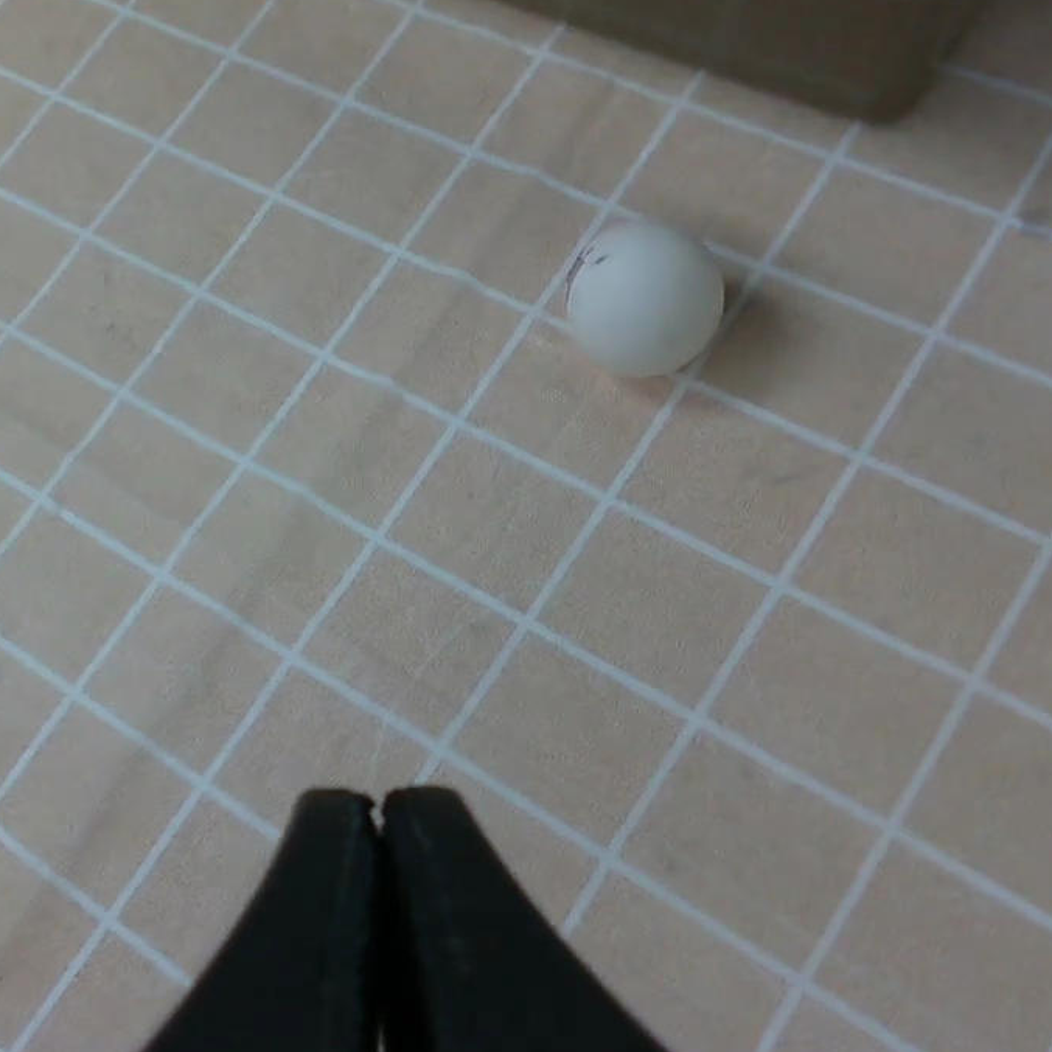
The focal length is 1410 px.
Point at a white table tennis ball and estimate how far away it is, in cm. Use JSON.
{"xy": [645, 282], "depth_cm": 35.1}
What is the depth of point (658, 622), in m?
0.350
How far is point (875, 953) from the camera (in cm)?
30.5
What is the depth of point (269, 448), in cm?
40.1
